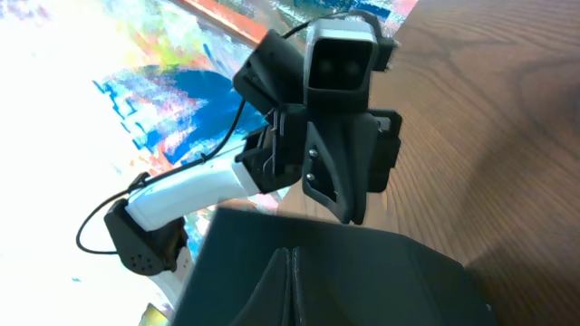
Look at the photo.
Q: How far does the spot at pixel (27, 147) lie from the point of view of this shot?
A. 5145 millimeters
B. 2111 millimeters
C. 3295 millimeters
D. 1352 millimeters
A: D.
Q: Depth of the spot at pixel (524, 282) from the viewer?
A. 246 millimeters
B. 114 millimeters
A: A.
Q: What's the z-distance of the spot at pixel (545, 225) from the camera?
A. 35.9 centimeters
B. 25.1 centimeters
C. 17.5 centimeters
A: B.
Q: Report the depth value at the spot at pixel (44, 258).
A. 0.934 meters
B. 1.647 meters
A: B.
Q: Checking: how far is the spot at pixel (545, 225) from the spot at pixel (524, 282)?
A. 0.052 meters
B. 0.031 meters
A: A.
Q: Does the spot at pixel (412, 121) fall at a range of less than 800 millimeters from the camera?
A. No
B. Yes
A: B.
